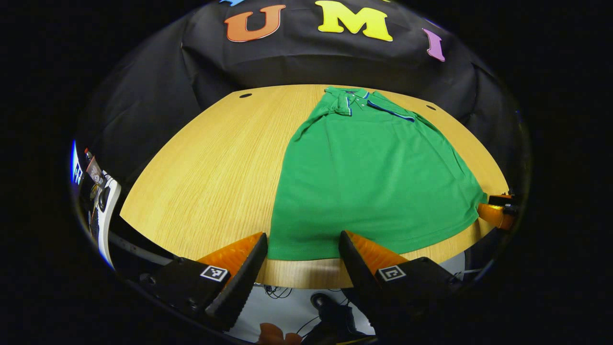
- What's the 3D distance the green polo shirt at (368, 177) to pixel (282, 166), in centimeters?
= 12.3
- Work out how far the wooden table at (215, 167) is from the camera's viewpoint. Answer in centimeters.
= 23.0
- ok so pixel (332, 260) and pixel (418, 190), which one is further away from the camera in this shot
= pixel (418, 190)
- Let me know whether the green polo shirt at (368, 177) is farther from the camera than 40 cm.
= no
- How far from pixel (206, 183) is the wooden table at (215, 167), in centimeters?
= 3.7
